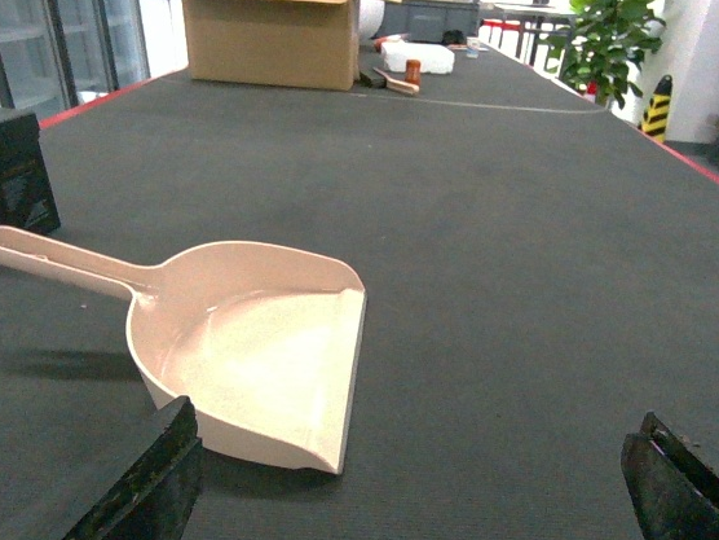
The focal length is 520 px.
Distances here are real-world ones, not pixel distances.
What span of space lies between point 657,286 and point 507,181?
36.5 cm

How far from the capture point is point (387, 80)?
1.671 m

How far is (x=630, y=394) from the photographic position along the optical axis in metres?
0.397

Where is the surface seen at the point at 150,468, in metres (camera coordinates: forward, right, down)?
(0.083, -0.033, 0.031)

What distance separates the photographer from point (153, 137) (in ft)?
3.458

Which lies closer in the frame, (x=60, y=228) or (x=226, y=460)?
(x=226, y=460)

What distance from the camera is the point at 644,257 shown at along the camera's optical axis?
2.010 ft

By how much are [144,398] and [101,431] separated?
3.5 cm

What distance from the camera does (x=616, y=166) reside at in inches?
37.37

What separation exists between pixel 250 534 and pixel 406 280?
31.3 cm

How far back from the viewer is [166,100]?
1.378 metres

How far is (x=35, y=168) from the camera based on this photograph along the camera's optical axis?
0.568 meters

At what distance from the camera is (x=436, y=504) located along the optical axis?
310mm

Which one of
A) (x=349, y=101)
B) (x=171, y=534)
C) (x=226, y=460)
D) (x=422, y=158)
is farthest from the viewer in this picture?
(x=349, y=101)

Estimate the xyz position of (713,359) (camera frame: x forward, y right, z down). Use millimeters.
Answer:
(433, 307, 78)

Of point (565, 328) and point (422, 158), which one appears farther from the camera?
point (422, 158)

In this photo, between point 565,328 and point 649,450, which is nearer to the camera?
point 649,450

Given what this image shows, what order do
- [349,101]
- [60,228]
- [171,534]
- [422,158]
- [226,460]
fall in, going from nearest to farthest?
[171,534] < [226,460] < [60,228] < [422,158] < [349,101]

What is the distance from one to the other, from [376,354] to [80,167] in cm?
66.7

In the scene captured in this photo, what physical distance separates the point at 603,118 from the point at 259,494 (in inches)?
53.62

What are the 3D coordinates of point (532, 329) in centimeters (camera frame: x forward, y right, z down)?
(47.4, 16.0, 5.5)

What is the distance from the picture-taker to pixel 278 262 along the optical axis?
50.2 centimetres

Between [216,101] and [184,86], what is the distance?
24.0 centimetres
